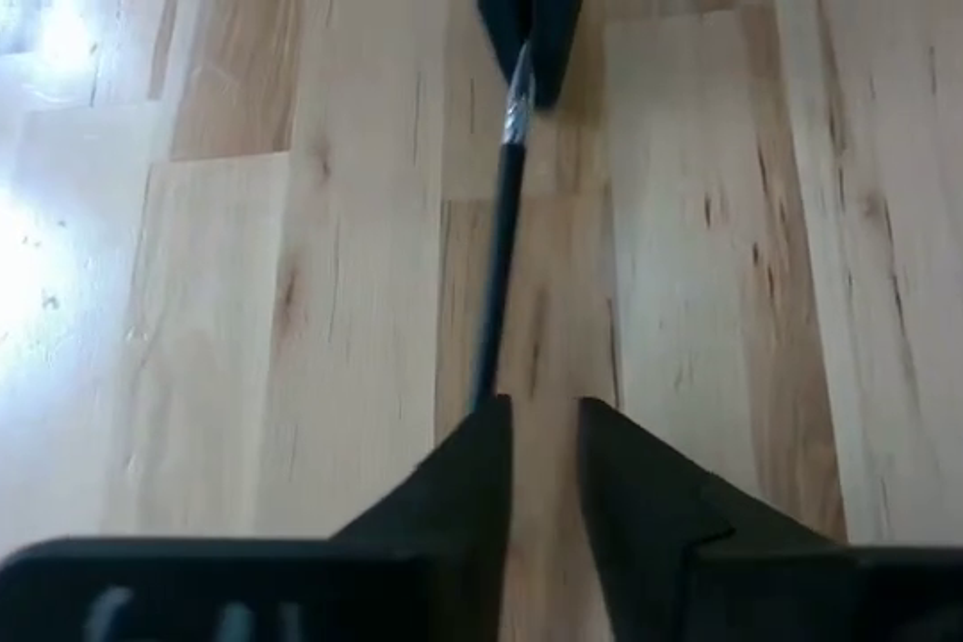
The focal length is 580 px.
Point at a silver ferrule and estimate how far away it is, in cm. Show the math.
Position in the image: (519, 100)
Edge pixels: (515, 142), (525, 45)
Span in pixels = √((525 - 515)² + (142 - 45)²) = 98 px
Physical span ≈ 2.3 cm
Depth = focal length × physical span / span in pixels = 580 × 2.3 / 98 = 13.6 cm
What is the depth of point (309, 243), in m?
0.152
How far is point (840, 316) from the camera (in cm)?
12.8
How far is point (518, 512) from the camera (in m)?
0.128
